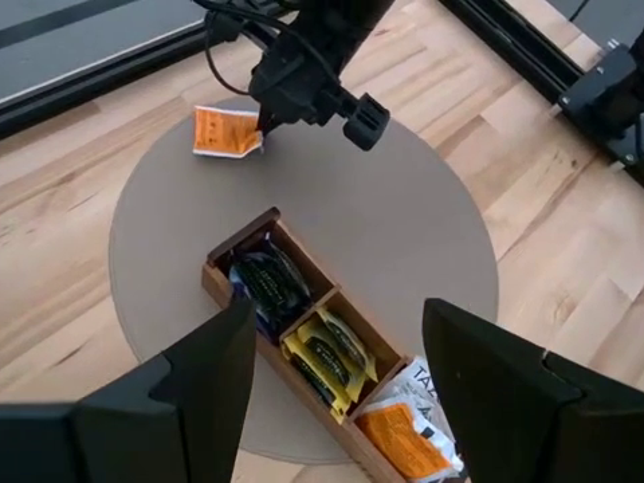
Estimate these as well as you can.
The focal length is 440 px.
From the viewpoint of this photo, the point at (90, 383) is 12.6 inches away.
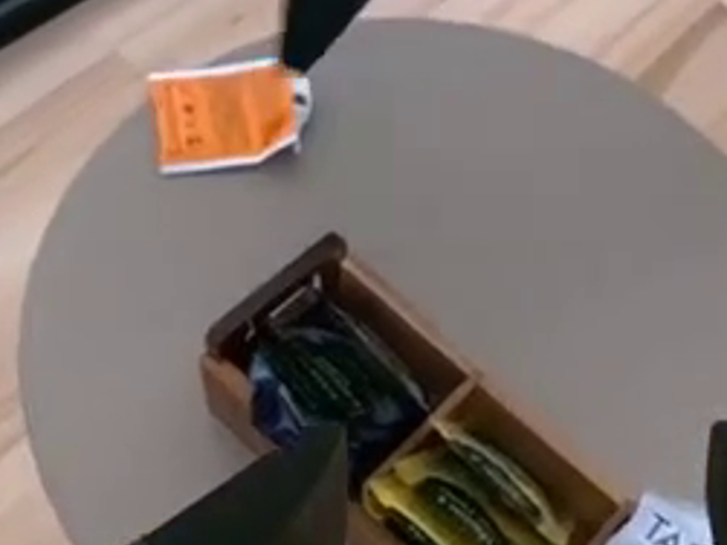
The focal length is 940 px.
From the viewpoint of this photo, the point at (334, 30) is 13.9 inches away.
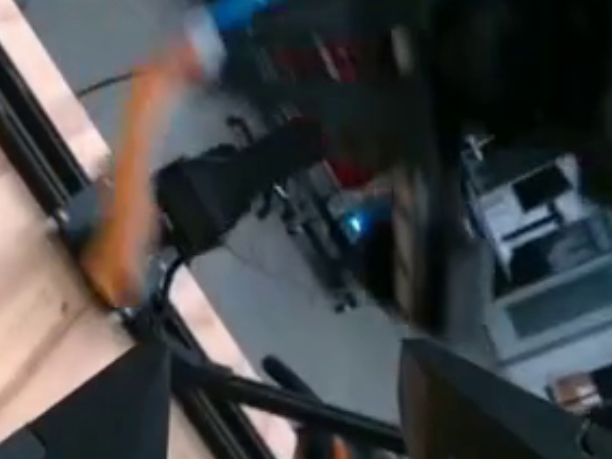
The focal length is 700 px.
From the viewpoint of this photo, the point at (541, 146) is 8.7 inches away.
